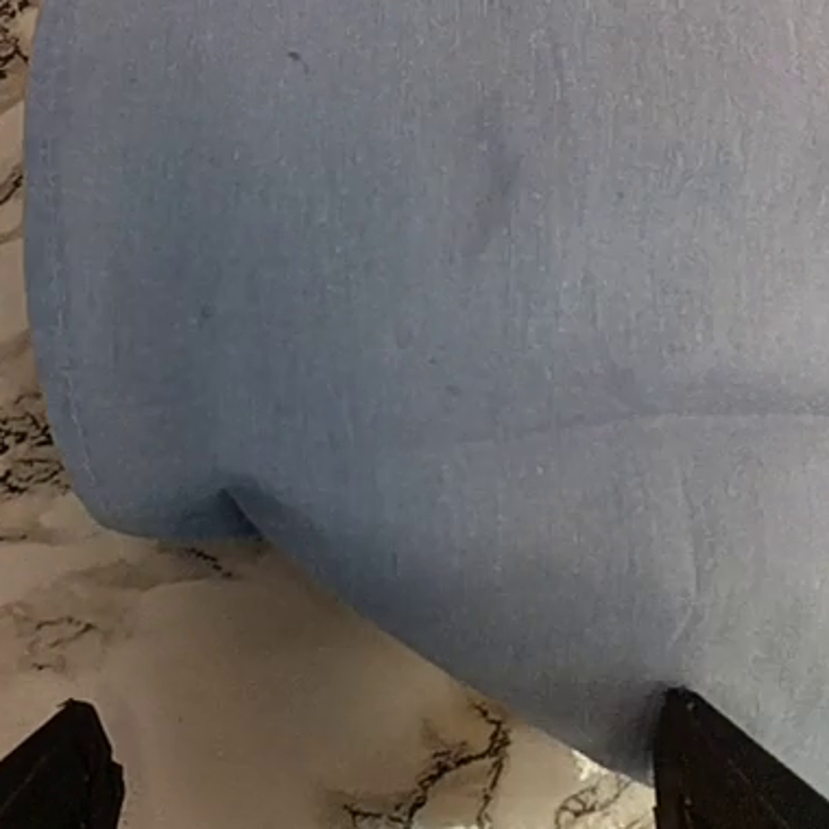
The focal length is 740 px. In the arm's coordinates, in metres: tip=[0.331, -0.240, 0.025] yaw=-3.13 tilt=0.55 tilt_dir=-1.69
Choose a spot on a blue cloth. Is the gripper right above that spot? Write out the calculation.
Blue cloth: at (544, 217)
Going straight down, the gripper lands at: (374, 705)
Gap right in the image ~ 0.027 m
Gap up in the image ~ 0.076 m
Image right, in the arm's axes = (cos(yaw), sin(yaw)) = (cos(-3.13), sin(-3.13)) = (-1.000, -0.012)
Image up, in the arm's axes = (-sin(yaw), cos(yaw)) = (0.012, -1.000)
Move = gap right * image right + gap up * image up = 0.027 * (-1.000, -0.012) + 0.076 * (0.012, -1.000) = (-0.026, -0.076) m
Target = tip + move = (0.331, -0.240) + (-0.026, -0.076) = (0.305, -0.316) m
Distance to move = sqrt((-0.026)**2 + (-0.076)**2) = 0.080 m
Lined up (within 0.02 m)? 0.080 >= 0.02, so no
